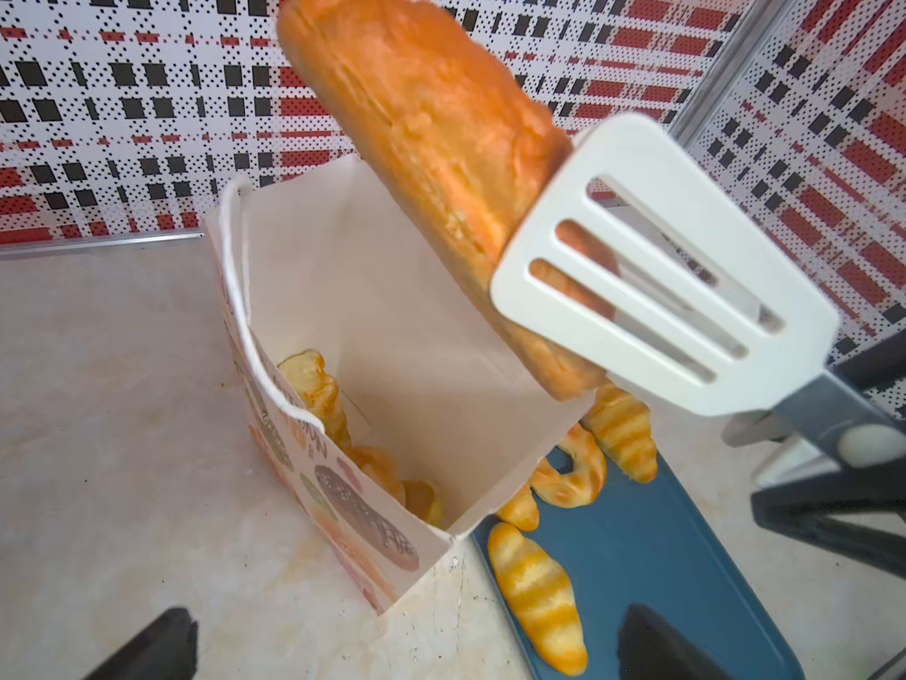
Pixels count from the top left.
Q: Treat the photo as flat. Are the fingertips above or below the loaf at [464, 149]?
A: In the photo, the fingertips are below the loaf at [464, 149].
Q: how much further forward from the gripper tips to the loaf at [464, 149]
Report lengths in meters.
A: Still 0.058 m.
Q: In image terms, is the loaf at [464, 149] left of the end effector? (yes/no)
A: no
